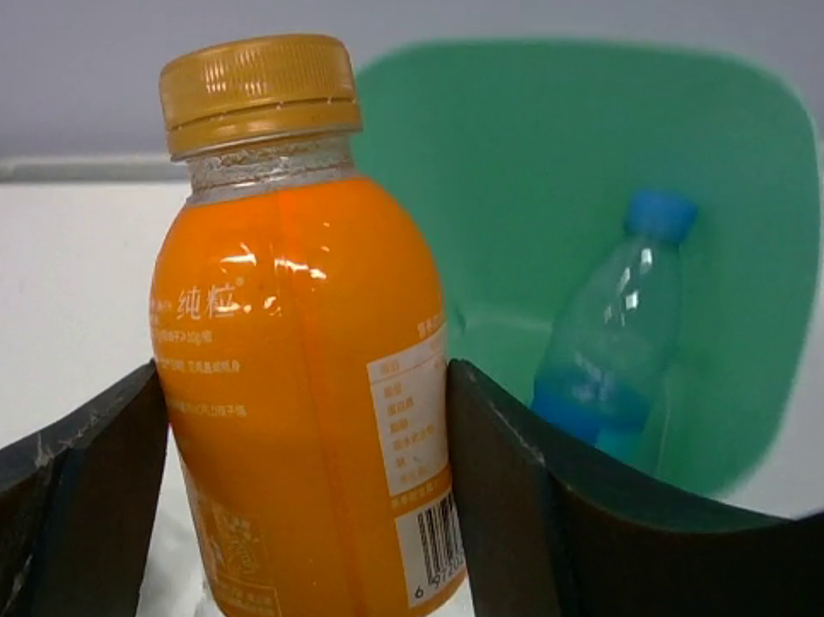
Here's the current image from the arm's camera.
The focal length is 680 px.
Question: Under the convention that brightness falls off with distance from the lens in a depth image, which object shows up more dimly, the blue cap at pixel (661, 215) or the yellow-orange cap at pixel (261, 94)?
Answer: the blue cap

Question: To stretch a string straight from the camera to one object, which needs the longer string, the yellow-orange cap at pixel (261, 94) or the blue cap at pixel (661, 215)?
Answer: the blue cap

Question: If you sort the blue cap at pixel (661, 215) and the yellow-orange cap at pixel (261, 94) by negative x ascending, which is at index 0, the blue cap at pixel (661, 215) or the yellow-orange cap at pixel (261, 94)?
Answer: the blue cap

